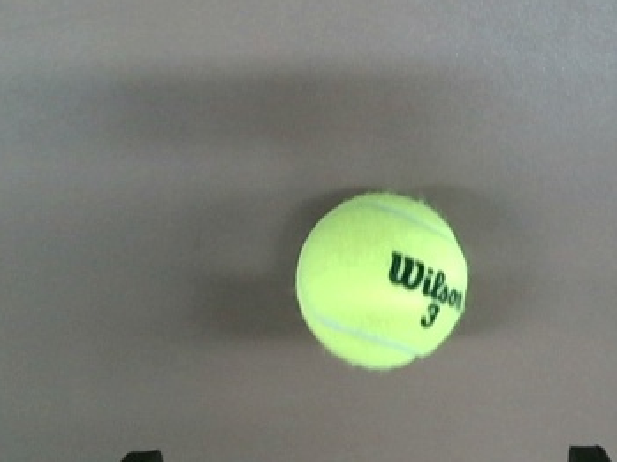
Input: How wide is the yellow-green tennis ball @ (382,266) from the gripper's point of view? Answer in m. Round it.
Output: roughly 0.07 m
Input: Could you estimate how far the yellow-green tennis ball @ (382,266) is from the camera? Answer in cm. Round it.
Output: roughly 25 cm
